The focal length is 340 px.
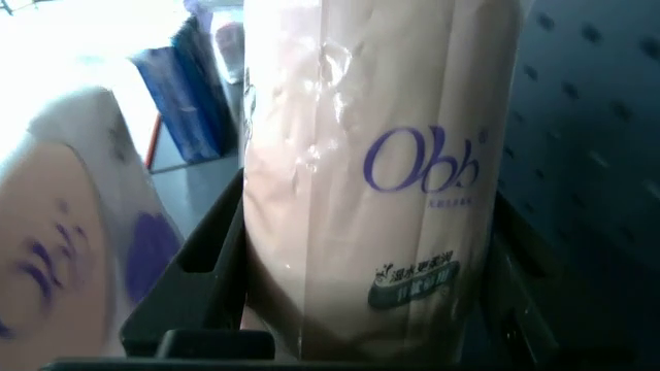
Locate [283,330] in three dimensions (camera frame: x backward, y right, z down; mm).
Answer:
(-89, -11, 39)

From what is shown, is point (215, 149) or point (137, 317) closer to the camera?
point (137, 317)

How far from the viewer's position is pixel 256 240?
88 mm

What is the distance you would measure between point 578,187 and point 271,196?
0.168 metres

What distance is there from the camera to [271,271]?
8.6 centimetres

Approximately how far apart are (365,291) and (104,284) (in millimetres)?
109

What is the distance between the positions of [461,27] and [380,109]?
22 millimetres

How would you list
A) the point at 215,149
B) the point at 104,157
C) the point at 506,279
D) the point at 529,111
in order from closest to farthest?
the point at 506,279 → the point at 104,157 → the point at 529,111 → the point at 215,149

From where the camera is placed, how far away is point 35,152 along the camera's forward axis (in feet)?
0.371

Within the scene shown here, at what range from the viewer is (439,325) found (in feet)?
0.287

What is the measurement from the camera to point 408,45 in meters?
0.066

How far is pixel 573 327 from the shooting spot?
0.222 ft

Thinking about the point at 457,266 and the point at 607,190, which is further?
the point at 607,190

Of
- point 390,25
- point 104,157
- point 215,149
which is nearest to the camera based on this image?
point 390,25

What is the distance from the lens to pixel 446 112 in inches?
2.82

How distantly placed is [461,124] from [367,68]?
24 mm

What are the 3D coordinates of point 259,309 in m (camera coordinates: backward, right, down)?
(-0.094, -0.019, 0.035)

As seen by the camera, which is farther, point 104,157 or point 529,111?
point 529,111

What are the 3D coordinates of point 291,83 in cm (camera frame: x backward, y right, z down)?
(-7.3, -0.8, -2.2)

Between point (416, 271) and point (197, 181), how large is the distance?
1.277ft

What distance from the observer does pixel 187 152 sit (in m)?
0.430

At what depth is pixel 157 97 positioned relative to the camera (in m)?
0.383

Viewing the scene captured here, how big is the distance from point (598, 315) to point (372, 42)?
73mm
